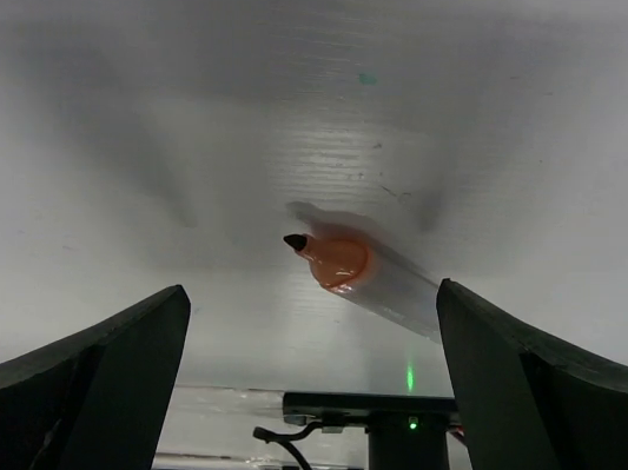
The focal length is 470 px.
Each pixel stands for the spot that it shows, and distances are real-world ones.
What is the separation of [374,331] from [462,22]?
17.9 cm

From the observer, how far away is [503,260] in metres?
0.169

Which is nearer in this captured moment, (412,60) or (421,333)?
(412,60)

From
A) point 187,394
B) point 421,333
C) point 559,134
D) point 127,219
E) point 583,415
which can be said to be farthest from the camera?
point 187,394

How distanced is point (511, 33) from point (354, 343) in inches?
7.92

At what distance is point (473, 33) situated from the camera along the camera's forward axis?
8.8 cm

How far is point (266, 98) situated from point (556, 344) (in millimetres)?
81

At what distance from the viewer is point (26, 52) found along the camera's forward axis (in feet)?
0.322

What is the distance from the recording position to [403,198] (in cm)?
13.7

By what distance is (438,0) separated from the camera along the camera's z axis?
8.3 centimetres

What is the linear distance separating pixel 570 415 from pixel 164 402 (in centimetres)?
10.1

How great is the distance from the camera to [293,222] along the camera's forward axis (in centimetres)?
15.2

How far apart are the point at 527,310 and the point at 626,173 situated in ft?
0.332

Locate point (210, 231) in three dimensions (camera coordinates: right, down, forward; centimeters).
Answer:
(-3.5, -0.1, 16.0)

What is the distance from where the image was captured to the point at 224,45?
9.4 centimetres

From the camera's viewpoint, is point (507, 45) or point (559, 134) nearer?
point (507, 45)

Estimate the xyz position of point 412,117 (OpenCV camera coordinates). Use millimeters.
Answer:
(23, -28, 108)

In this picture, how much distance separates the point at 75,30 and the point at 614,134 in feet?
0.402

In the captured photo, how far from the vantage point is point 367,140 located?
0.116 metres

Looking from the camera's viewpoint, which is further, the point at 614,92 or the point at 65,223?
the point at 65,223

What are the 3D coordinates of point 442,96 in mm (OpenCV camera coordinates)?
(29, -31, 102)

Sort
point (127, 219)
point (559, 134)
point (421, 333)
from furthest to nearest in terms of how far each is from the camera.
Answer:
point (421, 333), point (127, 219), point (559, 134)

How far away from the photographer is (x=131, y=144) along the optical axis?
0.400ft
